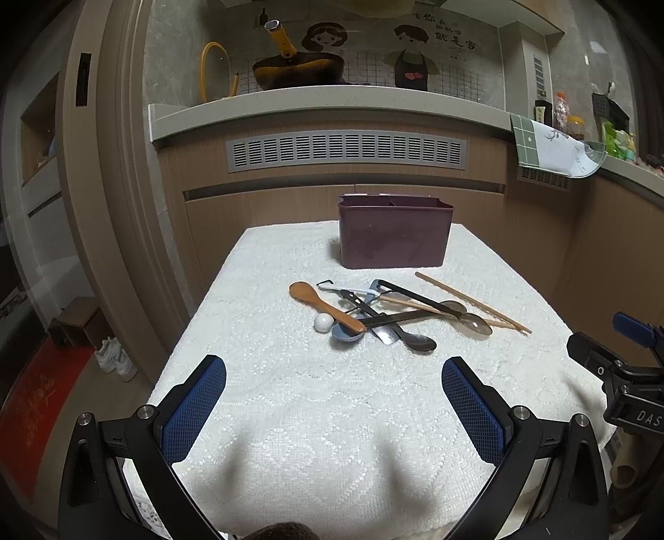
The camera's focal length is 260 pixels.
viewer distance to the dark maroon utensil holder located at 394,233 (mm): 382
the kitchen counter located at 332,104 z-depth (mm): 456
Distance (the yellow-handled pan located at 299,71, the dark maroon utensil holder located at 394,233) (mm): 591
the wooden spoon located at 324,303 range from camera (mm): 316
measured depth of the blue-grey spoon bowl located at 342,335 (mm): 259
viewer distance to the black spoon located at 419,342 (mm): 262
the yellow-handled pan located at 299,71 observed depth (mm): 550
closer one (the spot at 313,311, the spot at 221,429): spot at 221,429
